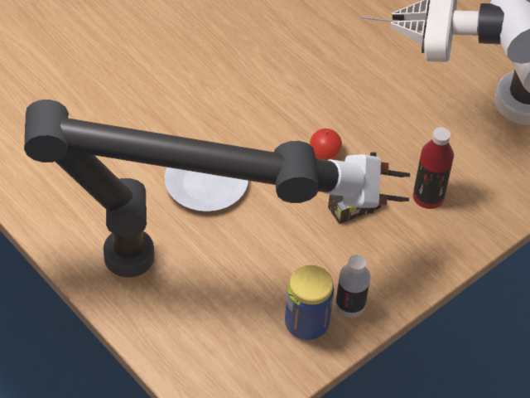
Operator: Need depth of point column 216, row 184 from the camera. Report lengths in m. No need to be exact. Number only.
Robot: 2.6
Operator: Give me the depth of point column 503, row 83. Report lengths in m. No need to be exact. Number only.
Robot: 2.8
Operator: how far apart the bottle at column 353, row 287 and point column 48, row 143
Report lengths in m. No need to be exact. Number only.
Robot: 0.6
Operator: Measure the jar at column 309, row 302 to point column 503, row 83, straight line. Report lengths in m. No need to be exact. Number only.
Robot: 0.7
